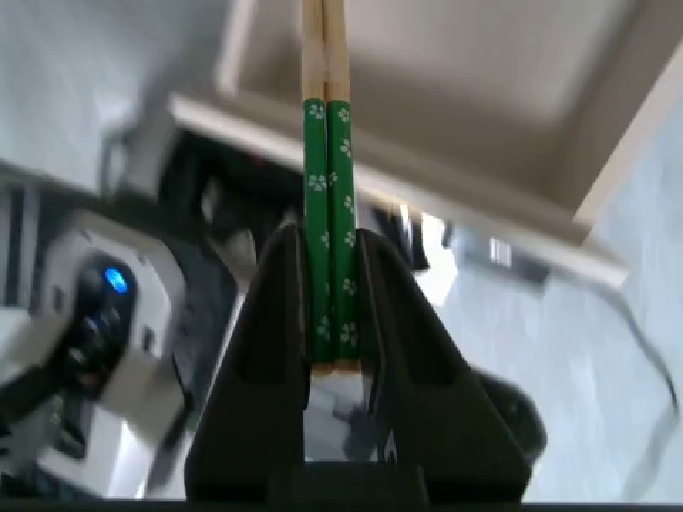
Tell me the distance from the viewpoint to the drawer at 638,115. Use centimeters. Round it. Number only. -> 39
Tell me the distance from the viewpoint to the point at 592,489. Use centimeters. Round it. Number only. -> 109
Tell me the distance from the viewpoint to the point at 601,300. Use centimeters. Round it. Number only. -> 90
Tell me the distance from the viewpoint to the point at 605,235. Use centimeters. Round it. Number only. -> 86
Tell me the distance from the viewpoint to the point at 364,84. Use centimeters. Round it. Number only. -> 53
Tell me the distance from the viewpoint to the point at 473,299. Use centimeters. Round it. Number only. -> 94
